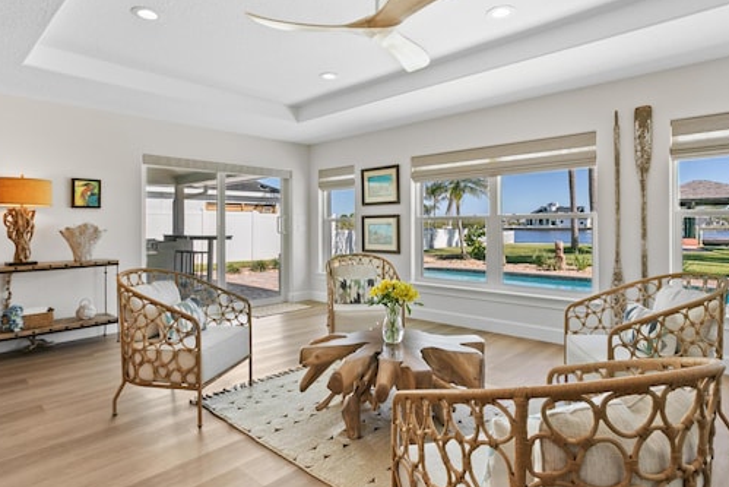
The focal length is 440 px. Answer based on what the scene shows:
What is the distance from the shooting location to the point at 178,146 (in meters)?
5.45

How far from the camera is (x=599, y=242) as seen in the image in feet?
13.6

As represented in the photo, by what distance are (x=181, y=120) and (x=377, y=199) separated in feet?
8.60

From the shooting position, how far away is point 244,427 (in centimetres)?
263

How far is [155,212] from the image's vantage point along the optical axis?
5.39m

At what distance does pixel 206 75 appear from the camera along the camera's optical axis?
4364 mm

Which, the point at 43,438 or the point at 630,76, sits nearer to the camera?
the point at 43,438

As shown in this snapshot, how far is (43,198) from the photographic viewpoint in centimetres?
409

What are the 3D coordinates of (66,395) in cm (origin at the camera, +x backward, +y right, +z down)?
(-318, -208, 106)

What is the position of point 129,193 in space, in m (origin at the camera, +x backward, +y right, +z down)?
(-5.05, -2.65, -0.57)

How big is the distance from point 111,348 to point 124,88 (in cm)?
252

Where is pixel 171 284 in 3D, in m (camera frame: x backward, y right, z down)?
(-3.32, -1.43, 0.30)

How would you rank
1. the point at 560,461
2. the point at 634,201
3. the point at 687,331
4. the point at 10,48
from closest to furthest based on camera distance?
the point at 560,461 → the point at 687,331 → the point at 10,48 → the point at 634,201

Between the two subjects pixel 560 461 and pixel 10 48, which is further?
pixel 10 48

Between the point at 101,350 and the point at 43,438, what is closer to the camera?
the point at 43,438

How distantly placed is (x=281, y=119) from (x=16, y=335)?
134 inches

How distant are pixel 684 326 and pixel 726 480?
714 millimetres

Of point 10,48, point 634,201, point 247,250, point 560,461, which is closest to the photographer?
point 560,461

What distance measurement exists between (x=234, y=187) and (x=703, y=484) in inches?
234

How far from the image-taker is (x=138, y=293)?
8.88 feet

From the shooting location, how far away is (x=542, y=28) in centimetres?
331

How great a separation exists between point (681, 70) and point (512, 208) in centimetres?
194

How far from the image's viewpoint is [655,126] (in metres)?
3.72
